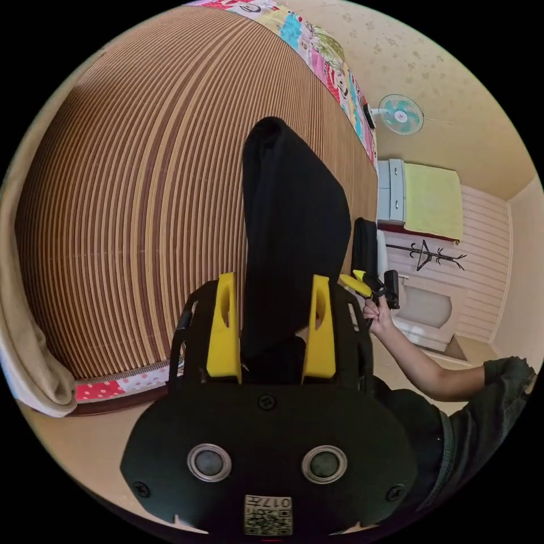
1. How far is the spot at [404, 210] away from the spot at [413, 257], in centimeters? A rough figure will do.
78
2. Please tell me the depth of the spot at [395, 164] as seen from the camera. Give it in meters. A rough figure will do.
1.54
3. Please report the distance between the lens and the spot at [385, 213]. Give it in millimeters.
1795
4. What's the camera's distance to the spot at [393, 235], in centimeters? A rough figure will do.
204
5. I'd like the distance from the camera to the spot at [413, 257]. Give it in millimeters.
1931
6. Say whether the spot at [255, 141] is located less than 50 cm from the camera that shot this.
yes
